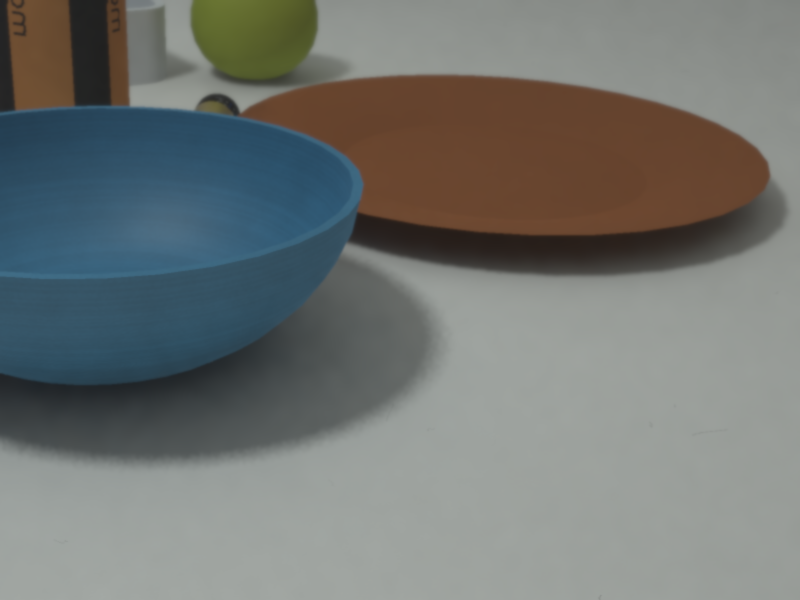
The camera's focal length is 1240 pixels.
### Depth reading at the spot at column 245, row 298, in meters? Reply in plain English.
It's roughly 0.321 metres from the lens.

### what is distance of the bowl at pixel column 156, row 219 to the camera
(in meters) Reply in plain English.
0.432 metres from the camera.

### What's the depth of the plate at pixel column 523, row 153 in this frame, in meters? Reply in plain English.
I'd say 0.569 metres.

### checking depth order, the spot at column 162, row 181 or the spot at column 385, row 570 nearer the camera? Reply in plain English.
It looks like the spot at column 385, row 570 is nearer.

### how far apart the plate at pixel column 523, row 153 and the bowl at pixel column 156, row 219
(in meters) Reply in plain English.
They're about 0.200 metres apart.

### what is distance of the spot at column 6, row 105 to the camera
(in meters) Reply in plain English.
That's 0.500 metres.

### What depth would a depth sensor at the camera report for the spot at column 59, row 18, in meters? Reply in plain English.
The depth is 0.479 metres.

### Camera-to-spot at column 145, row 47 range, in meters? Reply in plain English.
It's about 0.656 metres away.

